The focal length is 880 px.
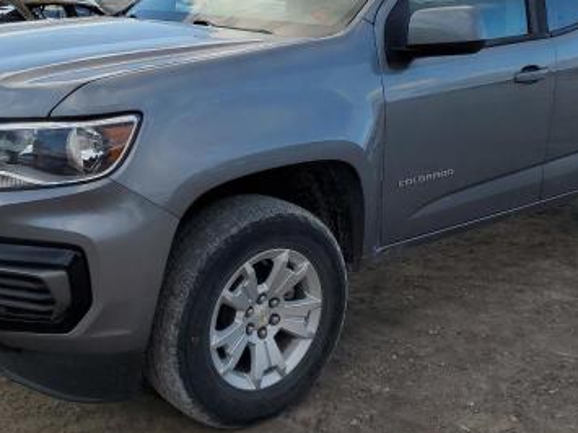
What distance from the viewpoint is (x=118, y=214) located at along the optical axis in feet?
8.69

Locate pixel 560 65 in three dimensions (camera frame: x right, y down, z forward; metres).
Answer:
(1.32, -0.73, 4.24)

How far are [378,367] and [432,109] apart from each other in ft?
3.65

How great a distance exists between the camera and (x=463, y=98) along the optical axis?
372 centimetres

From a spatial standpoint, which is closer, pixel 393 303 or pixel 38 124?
pixel 38 124

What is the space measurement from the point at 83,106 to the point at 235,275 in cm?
77

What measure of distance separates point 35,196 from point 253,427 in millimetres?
1217

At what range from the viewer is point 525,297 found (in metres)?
4.68

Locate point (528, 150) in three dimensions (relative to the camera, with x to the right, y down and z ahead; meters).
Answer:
(1.14, -0.32, 4.17)

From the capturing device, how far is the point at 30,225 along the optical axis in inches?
102

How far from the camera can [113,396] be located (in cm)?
286

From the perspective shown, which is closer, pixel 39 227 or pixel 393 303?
pixel 39 227

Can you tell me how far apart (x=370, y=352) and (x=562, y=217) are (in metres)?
2.98

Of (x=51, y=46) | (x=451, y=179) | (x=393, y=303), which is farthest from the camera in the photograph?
(x=393, y=303)

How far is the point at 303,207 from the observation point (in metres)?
3.53

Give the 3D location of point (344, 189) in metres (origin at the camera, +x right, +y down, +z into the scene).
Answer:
(0.22, -0.11, 3.42)

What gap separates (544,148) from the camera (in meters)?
4.27

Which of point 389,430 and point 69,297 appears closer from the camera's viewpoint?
point 69,297

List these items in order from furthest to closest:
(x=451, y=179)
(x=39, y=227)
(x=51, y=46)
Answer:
1. (x=451, y=179)
2. (x=51, y=46)
3. (x=39, y=227)

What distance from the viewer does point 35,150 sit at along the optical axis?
8.63 feet

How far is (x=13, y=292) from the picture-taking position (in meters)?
2.65

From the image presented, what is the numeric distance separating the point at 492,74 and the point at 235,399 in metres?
1.84

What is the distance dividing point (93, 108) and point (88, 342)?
0.72 m
